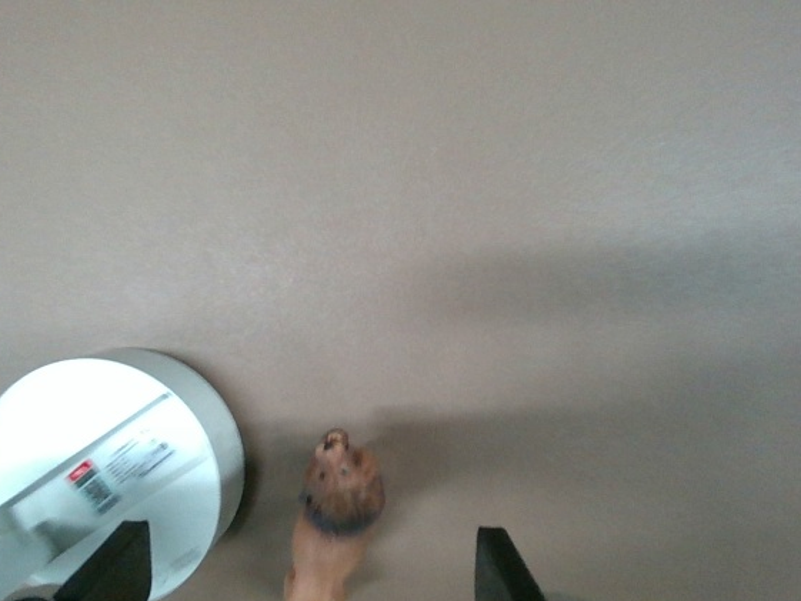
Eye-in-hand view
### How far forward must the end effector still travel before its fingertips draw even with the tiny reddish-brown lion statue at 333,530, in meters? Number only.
0.038

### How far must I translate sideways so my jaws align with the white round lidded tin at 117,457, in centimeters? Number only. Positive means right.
-9.7

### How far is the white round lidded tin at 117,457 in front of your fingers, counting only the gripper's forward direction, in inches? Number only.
3.6

